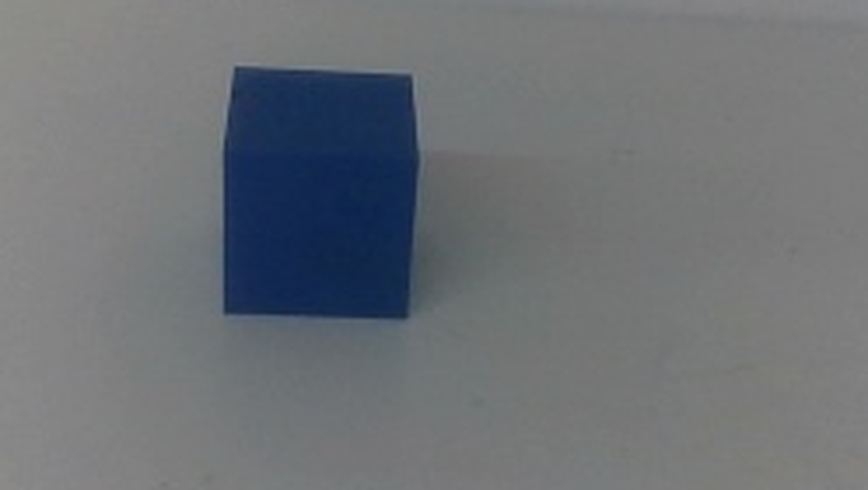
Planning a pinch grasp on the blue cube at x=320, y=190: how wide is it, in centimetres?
5.1

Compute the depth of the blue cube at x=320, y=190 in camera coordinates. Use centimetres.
41.4

